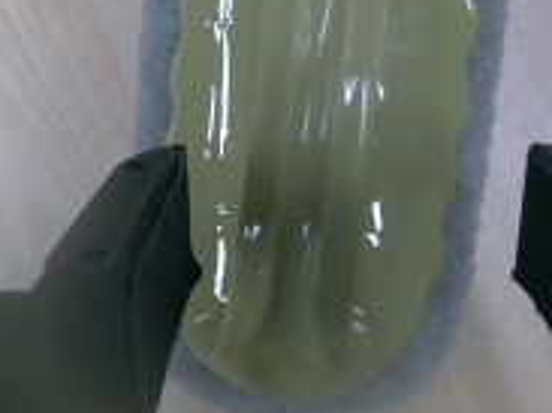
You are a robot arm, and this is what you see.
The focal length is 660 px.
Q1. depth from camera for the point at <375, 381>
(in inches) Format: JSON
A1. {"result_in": 5.9}

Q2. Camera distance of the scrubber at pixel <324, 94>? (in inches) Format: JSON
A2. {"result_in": 4.5}

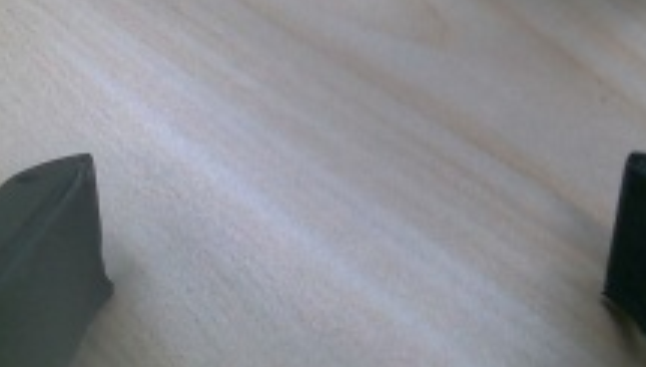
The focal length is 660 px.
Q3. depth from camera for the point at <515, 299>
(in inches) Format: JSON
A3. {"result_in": 4.1}

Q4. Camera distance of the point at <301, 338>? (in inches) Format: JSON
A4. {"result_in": 3.9}

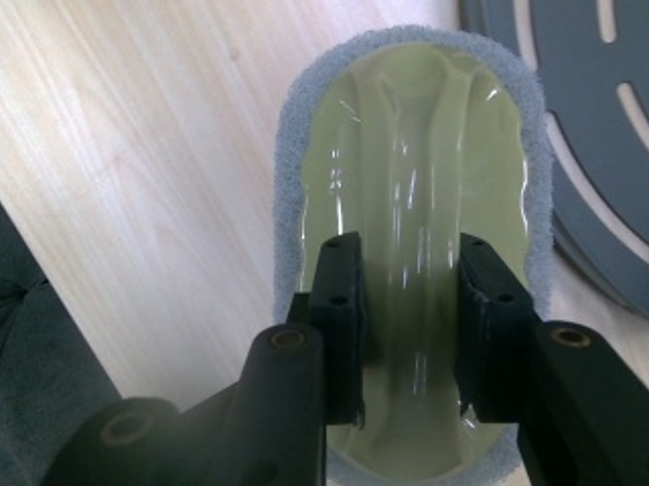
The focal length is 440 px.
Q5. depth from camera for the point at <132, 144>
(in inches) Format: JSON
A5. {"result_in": 9.4}

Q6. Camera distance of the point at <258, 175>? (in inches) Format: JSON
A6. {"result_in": 9.3}

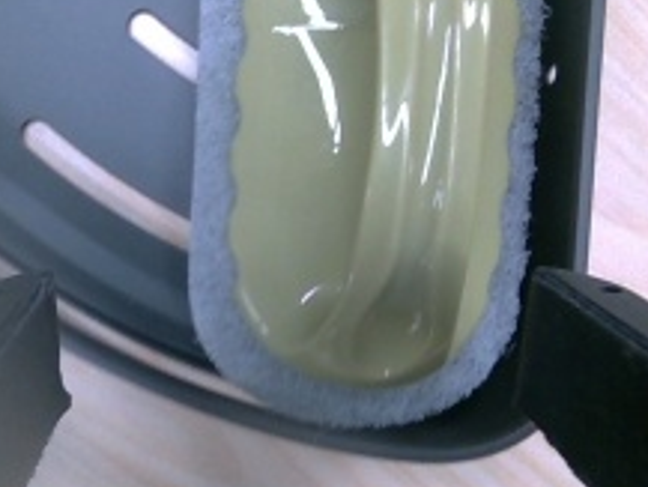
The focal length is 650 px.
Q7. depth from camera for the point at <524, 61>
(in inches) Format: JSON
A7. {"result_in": 6.4}

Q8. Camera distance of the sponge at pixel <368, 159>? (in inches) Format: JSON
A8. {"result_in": 5.3}

